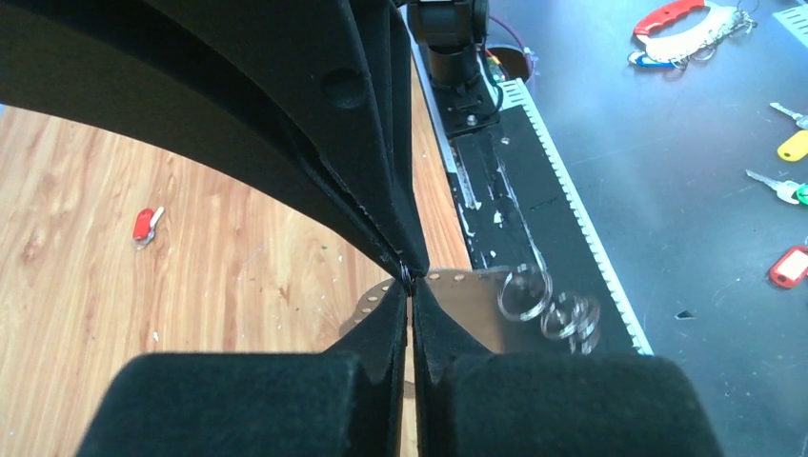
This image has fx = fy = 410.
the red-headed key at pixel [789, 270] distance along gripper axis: 0.137 m
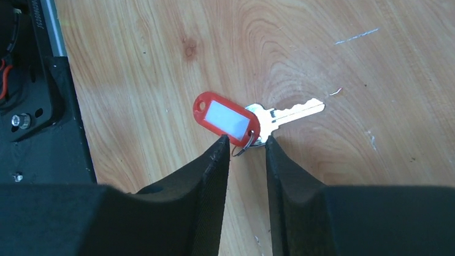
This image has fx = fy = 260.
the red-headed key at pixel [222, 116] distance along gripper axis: 0.019 m
